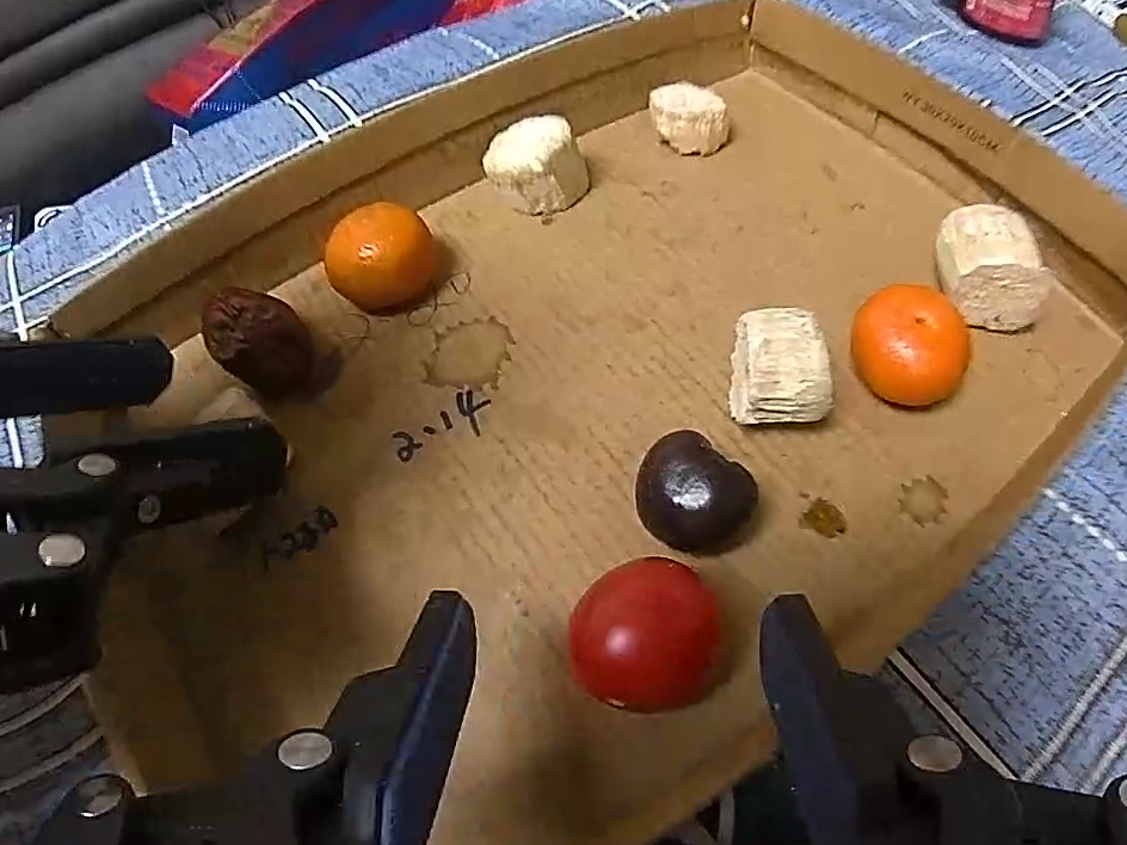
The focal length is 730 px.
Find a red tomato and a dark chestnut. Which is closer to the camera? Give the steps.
Red tomato: pixel (646, 635), depth ~ 13.5 cm
Dark chestnut: pixel (693, 488), depth ~ 15.8 cm
Compare the depths: 13.5 < 15.8
Closer to the camera: red tomato
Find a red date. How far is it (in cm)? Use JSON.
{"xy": [266, 341], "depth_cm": 18.5}
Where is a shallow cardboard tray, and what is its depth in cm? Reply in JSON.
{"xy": [1016, 143], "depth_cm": 21.0}
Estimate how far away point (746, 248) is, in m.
0.225
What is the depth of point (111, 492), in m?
0.099
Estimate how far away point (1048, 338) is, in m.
0.205
